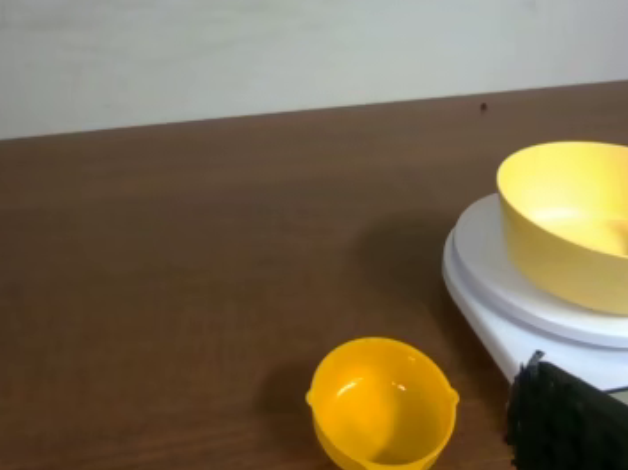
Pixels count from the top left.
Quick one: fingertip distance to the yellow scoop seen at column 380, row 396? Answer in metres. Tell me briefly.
Approximately 0.208 m.

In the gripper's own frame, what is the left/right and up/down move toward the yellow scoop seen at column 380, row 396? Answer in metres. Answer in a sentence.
The gripper should go 0.063 m to the right and 0.144 m down.

